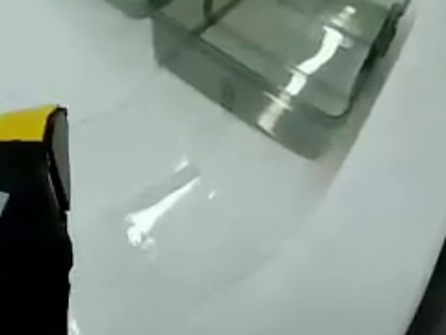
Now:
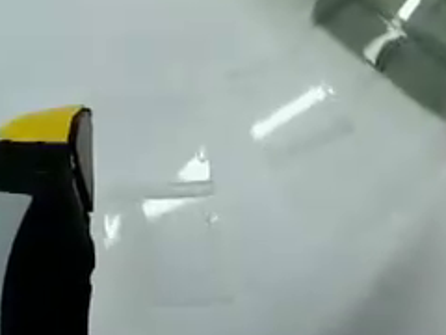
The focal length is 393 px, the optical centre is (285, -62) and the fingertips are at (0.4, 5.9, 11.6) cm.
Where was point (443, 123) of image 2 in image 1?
[309, 162]
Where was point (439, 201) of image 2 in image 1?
[309, 247]
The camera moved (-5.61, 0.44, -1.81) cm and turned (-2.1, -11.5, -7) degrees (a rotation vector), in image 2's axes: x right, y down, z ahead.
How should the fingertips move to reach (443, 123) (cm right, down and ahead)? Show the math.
In image 1: (309, 162)
Lens distortion: too large to triangulate
Estimated depth ≈ 19.6 cm
Right of the camera ≈ 9.1 cm
Down from the camera ≈ 10.7 cm
From the fingertips = (right, down, depth) - fingertips = (9.1, 10.7, 19.6) - (0.4, 5.9, 11.6) = (8.7, 4.8, 8.0) cm
Between the fingers? no
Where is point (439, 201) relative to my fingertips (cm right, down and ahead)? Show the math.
In image 1: (309, 247)
Lens distortion: too large to triangulate
Estimated depth ≈ 15.5 cm
Right of the camera ≈ 7.8 cm
Down from the camera ≈ 13.4 cm
From the fingertips = (right, down, depth) - fingertips = (7.8, 13.4, 15.5) - (0.4, 5.9, 11.6) = (7.4, 7.5, 3.9) cm
Between the fingers? no
